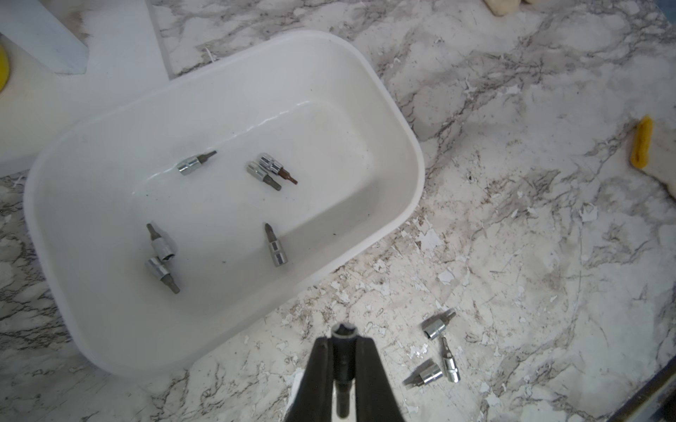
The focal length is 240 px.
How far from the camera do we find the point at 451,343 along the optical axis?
21.9 cm

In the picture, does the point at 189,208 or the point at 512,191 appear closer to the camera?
the point at 189,208

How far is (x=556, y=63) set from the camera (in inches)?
11.68

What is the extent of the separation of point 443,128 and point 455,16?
0.481 feet

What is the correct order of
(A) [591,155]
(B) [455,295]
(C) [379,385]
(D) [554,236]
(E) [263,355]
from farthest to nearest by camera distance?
(A) [591,155] → (D) [554,236] → (B) [455,295] → (E) [263,355] → (C) [379,385]

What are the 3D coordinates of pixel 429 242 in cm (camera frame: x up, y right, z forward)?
(-2.5, 8.7, 23.4)

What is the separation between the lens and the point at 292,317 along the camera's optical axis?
20.8 cm

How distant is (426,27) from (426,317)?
30.7cm

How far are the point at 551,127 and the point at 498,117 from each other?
2.70 inches

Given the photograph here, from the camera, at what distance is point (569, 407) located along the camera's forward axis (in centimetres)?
22.1

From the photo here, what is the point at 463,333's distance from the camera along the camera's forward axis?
0.728ft

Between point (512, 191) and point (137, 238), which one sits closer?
point (137, 238)

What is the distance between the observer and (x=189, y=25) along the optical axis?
0.248 m

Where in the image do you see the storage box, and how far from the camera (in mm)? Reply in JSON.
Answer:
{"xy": [402, 120], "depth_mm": 180}

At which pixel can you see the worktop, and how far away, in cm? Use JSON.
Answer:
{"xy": [530, 226], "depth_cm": 25.1}

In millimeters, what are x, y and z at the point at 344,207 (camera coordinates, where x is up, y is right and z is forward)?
(7, 3, 228)

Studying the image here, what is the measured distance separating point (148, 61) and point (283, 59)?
0.135 meters

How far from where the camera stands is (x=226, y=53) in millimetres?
248

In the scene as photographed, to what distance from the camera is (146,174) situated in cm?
20.7
